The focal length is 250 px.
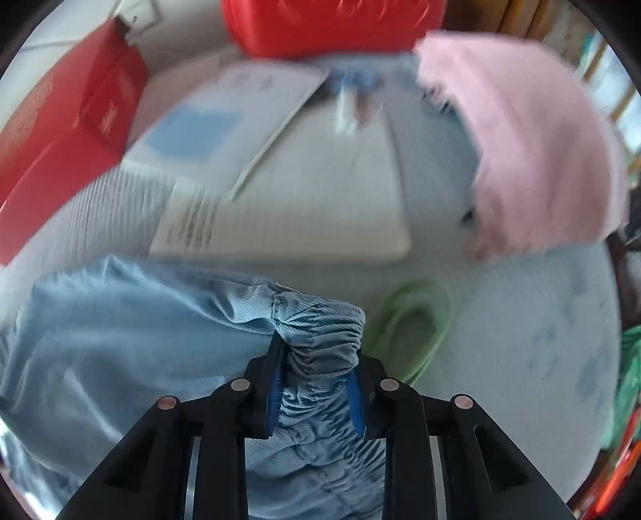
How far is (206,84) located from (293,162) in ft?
0.60

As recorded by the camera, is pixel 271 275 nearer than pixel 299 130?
Yes

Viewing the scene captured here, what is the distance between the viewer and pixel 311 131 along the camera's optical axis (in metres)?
0.20

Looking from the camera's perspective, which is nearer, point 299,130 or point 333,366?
point 333,366

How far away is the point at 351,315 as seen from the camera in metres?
0.10

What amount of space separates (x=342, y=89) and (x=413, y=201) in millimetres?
159

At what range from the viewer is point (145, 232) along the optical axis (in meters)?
0.17

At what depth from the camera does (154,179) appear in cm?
18.6

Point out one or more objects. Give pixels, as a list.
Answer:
- pink cloth [532, 144]

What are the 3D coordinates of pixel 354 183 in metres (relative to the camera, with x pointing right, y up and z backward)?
(0.030, 0.068, -0.181)

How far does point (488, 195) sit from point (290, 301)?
0.563ft

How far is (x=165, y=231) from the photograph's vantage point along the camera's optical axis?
0.562ft

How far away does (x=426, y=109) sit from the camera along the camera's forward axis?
212 millimetres

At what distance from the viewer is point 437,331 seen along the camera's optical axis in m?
0.14

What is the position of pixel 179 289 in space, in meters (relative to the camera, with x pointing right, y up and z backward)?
(-0.075, -0.010, -0.121)

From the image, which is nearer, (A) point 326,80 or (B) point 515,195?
(B) point 515,195

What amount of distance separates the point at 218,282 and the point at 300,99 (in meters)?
0.20

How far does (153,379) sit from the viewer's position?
124 mm
